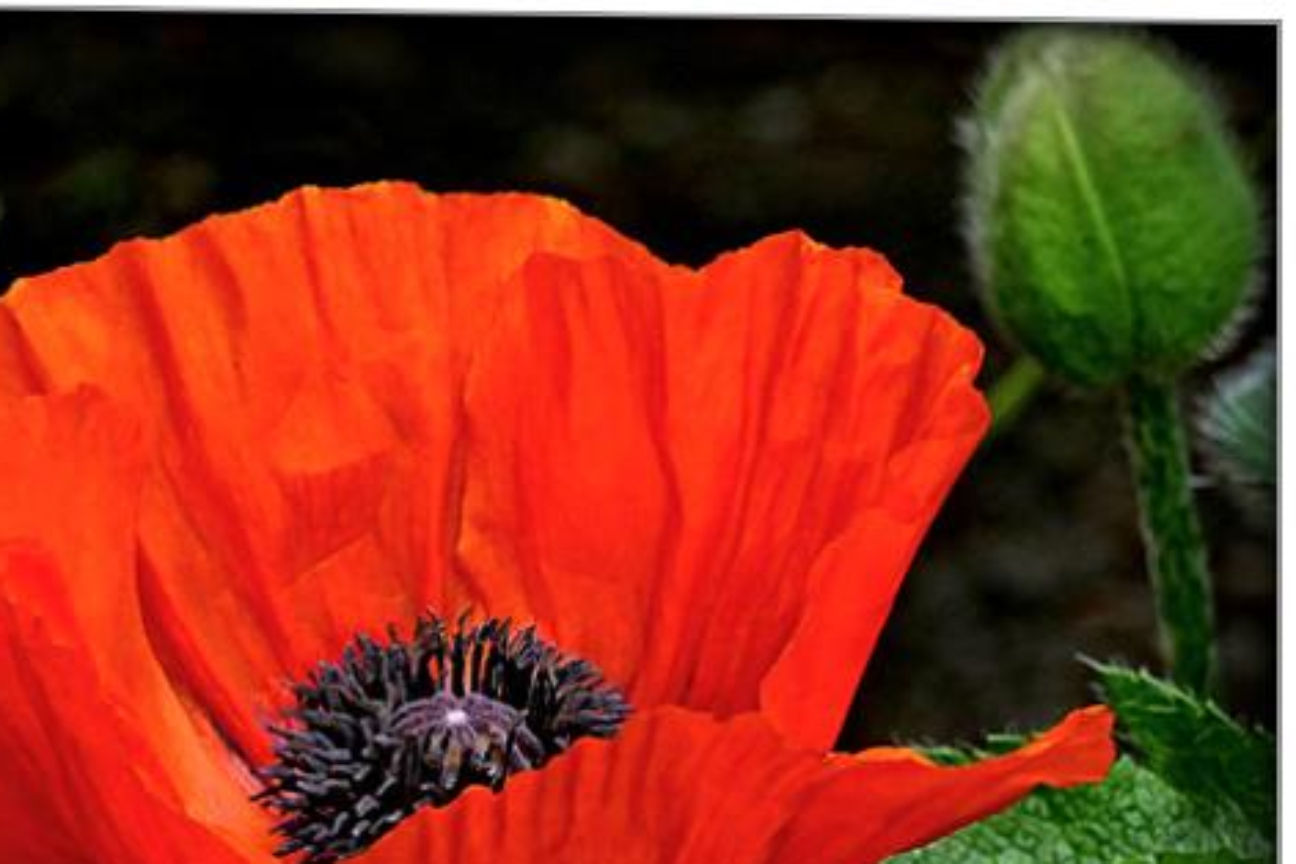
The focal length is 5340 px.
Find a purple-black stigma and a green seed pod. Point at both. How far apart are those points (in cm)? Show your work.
Purple-black stigma: at (422, 730), depth: about 47.6 cm
Green seed pod: at (1107, 207), depth: about 52.7 cm
Difference in the image plane: about 8.4 cm
Depth difference = 52.7 - 47.6 = 5.1 cm
Straight-line distance = sqrt(difference in the image plane^2 + depth difference^2) = sqrt(8.4^2 + 5.1^2) = 9.8 cm
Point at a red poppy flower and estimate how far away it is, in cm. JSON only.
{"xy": [293, 659], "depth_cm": 49.8}
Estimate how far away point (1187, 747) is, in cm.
52.5
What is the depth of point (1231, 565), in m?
0.573
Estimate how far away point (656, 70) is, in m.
0.563
